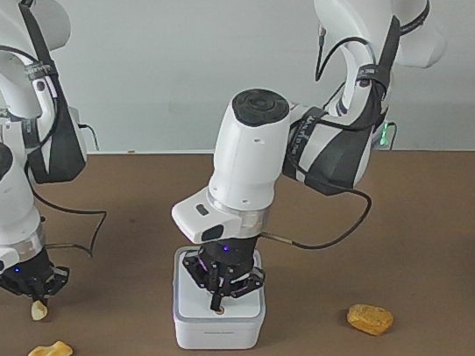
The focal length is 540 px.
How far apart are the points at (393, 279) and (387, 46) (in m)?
0.48
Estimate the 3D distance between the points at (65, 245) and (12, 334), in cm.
20.9
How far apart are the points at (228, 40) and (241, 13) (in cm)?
9.9
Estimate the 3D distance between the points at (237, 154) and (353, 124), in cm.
16.2
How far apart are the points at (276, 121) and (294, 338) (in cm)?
47.0
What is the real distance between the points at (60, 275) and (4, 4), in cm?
41.9
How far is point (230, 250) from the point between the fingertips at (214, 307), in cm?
15.9
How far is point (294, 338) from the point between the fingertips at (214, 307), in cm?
19.1
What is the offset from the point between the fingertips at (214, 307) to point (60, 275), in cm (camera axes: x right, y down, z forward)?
-26.0, -4.9, 4.8
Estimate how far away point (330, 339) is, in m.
0.97
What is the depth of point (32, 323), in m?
0.98
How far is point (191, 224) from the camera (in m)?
0.69
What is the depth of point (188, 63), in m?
1.78
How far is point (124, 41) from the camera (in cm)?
169.6
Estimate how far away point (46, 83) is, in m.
0.78
